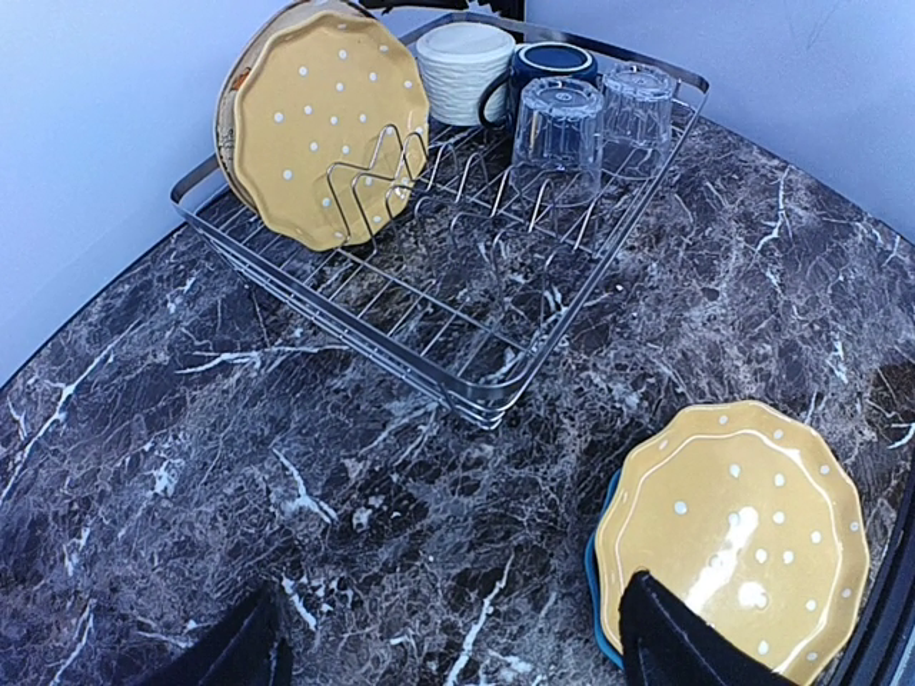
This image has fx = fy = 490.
### If the blue plate at column 608, row 649 were pushed to the right in the image, would it end up nearer the photo's centre?
no

### Would the blue plate at column 608, row 649 mostly fit inside a crop of the image's right half?
yes

